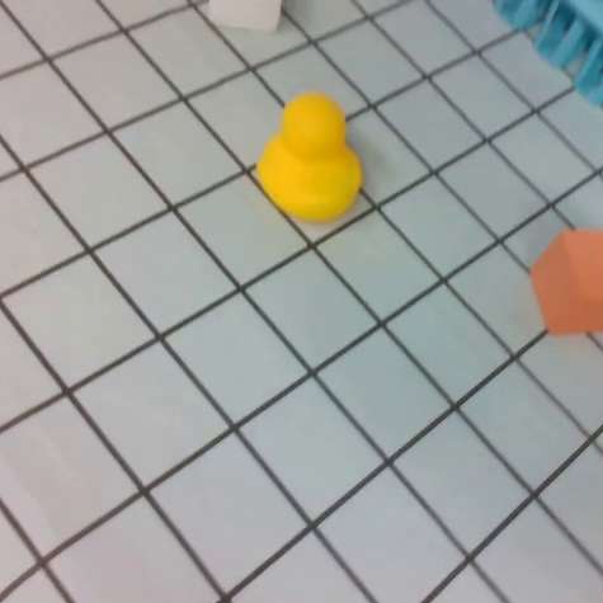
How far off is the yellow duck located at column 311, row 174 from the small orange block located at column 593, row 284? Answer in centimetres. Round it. 14 centimeters
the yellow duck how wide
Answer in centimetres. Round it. 5 centimeters
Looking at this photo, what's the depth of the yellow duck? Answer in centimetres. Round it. 35 centimeters
